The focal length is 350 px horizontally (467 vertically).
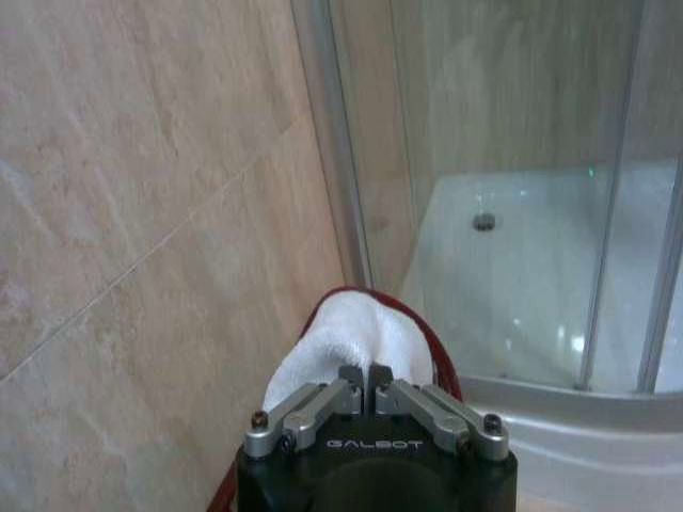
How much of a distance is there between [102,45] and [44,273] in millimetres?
127

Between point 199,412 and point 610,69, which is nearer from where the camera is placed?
point 199,412

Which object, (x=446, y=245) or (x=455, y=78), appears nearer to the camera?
(x=455, y=78)

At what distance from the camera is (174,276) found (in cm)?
30.7

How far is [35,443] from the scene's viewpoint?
8.66 inches

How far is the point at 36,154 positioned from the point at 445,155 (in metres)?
0.438

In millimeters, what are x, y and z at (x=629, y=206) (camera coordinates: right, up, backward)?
(362, 53, -438)

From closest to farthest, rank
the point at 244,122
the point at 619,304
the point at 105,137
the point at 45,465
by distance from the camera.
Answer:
the point at 45,465 < the point at 105,137 < the point at 244,122 < the point at 619,304

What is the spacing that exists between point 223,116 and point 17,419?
0.792ft

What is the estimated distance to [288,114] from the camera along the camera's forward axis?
0.449 meters

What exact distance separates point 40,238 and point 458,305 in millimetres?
534

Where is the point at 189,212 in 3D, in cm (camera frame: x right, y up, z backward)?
(-14.2, 3.4, -31.8)

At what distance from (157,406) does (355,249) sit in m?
0.358

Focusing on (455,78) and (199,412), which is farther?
(455,78)

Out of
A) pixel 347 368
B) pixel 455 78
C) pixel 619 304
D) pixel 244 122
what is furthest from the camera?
pixel 619 304

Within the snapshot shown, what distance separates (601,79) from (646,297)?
0.250 metres

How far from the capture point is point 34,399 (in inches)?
8.61

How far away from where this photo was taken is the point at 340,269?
0.595m

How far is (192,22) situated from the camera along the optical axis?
1.033 ft

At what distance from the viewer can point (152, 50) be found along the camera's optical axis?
11.07 inches

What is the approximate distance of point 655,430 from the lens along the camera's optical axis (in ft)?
1.790

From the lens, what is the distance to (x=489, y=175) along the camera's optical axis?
1.580ft

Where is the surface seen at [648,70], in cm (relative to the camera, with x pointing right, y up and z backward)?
(33.5, 15.8, -38.0)
